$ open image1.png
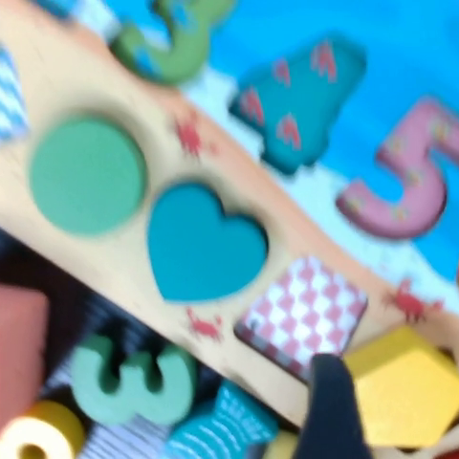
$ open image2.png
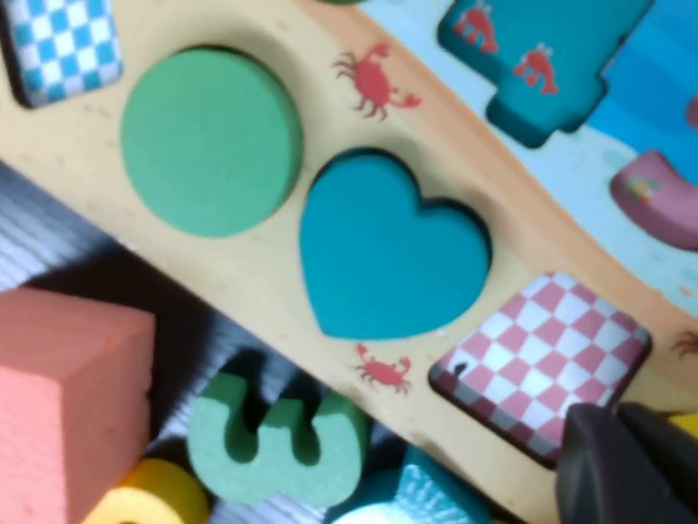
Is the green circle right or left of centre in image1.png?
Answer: Left
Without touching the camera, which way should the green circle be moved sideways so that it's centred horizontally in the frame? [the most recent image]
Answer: Right
